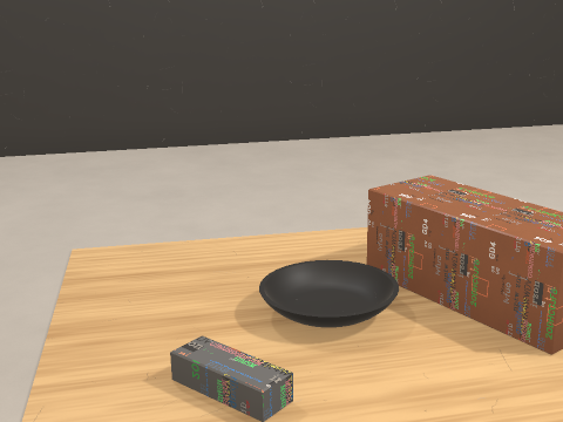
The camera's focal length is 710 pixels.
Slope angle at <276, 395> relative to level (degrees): 90
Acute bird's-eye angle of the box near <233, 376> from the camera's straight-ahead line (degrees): 49
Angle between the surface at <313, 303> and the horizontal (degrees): 0
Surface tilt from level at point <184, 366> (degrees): 89
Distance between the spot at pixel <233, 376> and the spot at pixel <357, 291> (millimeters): 134
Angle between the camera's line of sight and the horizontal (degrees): 18
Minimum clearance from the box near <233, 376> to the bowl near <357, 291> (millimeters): 45
